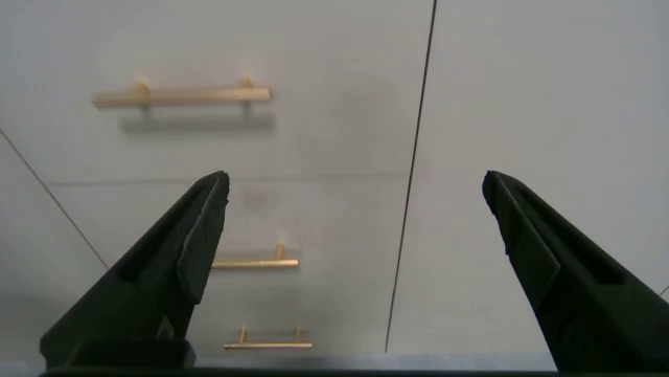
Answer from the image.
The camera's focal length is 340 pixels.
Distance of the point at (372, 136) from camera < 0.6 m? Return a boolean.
True
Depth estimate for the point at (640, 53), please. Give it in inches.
12.3 in
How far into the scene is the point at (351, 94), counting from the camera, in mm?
326 mm
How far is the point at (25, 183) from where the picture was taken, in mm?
365 mm
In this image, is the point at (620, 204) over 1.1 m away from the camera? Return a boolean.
False
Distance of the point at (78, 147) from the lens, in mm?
340 mm
